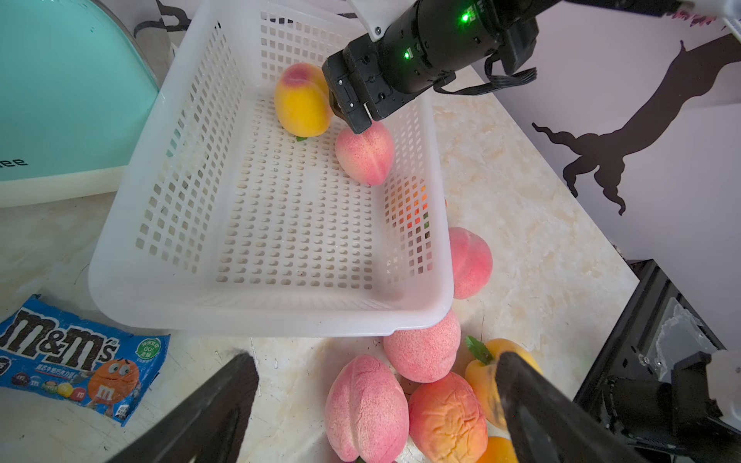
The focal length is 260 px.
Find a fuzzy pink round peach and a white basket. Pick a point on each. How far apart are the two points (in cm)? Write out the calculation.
Fuzzy pink round peach: pixel (366, 412), depth ≈ 20.8 cm
White basket: pixel (245, 243), depth ≈ 28.7 cm
Difference across the image ≈ 18.2 cm
Depth difference = 28.7 - 20.8 = 7.9 cm
Distance = √(difference across the image² + depth difference²) = √(18.2² + 7.9²) = 19.8 cm
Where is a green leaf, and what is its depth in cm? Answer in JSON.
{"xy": [477, 348], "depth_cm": 30.8}
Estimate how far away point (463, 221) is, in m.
0.41
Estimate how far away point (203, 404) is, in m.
0.07
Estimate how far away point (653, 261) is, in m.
0.53
